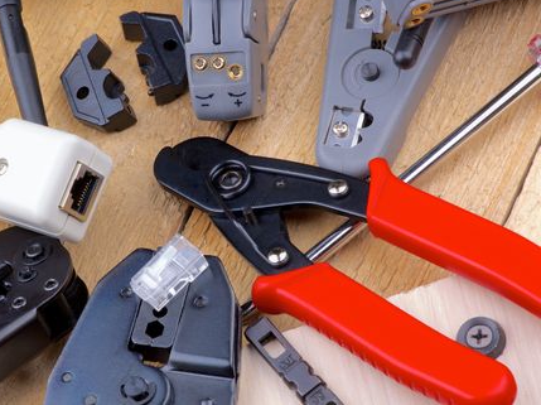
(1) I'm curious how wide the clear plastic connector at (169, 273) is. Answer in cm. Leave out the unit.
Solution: 1.2
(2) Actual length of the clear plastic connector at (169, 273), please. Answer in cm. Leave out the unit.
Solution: 2.1
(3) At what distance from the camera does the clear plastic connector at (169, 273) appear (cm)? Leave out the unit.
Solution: 42.9
